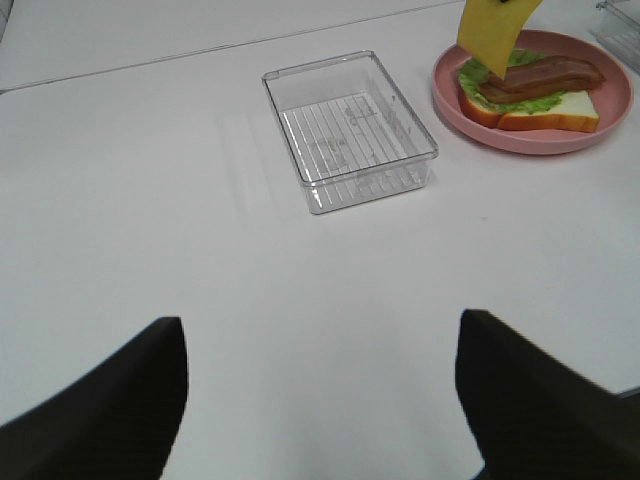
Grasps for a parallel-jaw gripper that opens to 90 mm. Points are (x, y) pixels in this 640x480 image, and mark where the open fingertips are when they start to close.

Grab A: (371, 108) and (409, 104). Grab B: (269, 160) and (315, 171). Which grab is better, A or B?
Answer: A

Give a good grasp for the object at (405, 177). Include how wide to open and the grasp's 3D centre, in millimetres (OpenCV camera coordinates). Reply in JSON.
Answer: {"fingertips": [[267, 157], [306, 149]], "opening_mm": 42, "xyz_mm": [-32, -67, 515]}

